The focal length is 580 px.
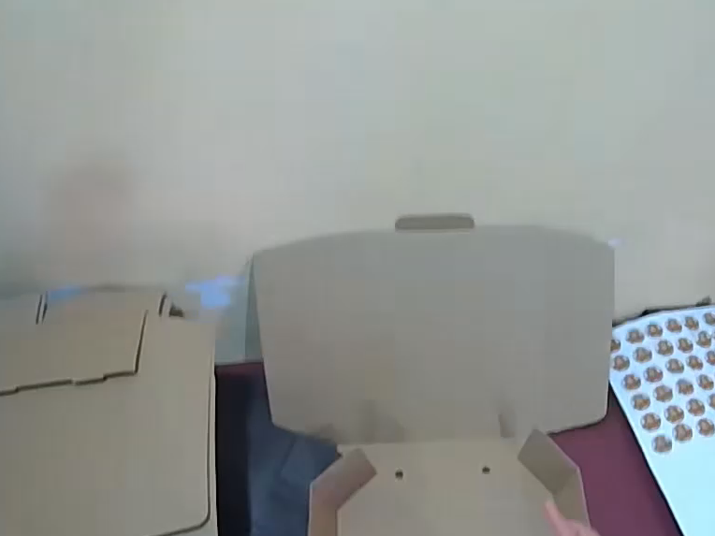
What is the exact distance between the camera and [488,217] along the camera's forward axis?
29.59 inches

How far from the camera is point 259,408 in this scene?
83.5 cm

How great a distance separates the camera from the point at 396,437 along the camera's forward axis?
2.565 feet

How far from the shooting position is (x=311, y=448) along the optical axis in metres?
0.782

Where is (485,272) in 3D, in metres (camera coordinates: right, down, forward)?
(0.173, 0.006, 0.766)

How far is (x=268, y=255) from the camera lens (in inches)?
31.33

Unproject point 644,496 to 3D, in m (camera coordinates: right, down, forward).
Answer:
(0.384, 0.314, 0.669)

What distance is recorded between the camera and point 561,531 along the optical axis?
15.61 inches

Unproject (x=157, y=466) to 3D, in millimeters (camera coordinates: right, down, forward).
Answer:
(-237, 209, 595)

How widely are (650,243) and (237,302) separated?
0.648m

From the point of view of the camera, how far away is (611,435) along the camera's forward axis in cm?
74.7

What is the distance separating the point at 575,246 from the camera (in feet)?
2.444

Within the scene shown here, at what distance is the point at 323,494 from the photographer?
0.670 m
